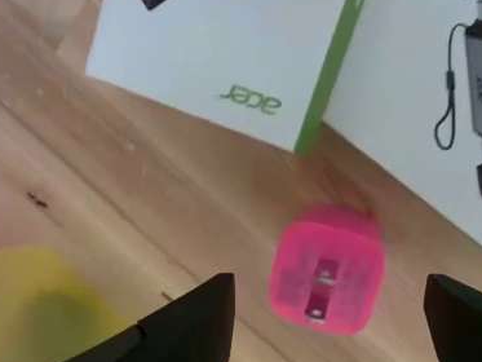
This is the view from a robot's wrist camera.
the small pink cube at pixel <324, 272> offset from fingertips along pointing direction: 0.02 metres
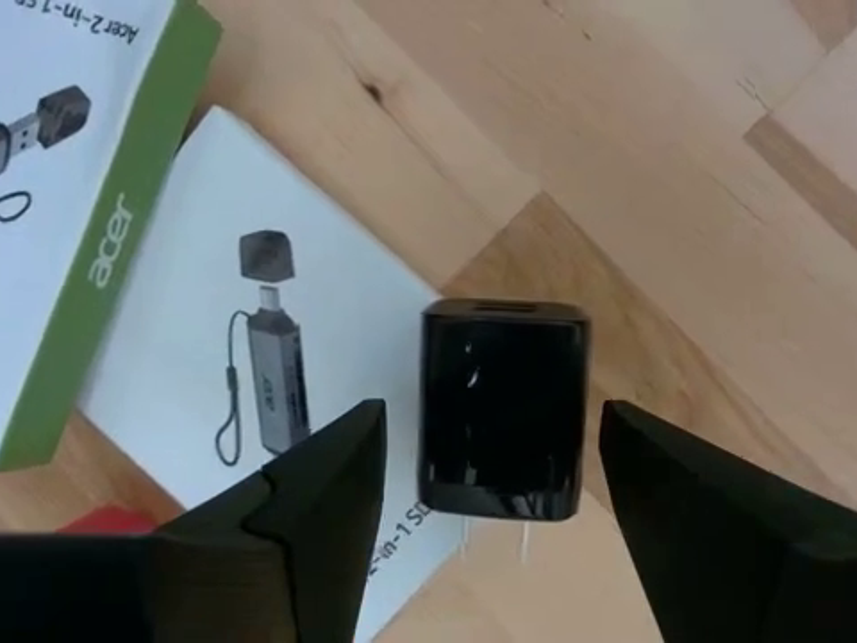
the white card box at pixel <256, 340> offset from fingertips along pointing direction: 0.03 metres
